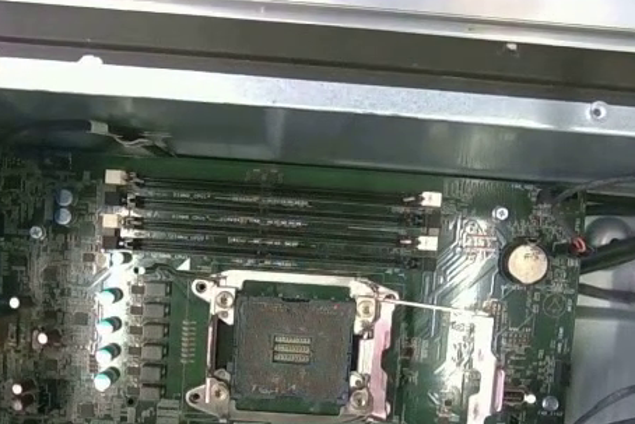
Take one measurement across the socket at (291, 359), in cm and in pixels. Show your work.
Actual size ≈ 7.0 cm
Edges: (289, 411), (295, 273)
Apparent size = √((295 - 289)² + (411 - 273)²) = 138 px
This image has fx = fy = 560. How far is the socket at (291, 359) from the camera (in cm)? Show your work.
Depth = focal length × actual size / apparent size = 560 × 7.0 / 138 = 28.4 cm
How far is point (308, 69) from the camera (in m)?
0.125
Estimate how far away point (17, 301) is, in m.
0.264
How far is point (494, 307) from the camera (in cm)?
28.1
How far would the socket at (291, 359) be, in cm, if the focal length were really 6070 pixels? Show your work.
Depth = focal length × actual size / apparent size = 6070 × 7.0 / 138 = 307.9 cm
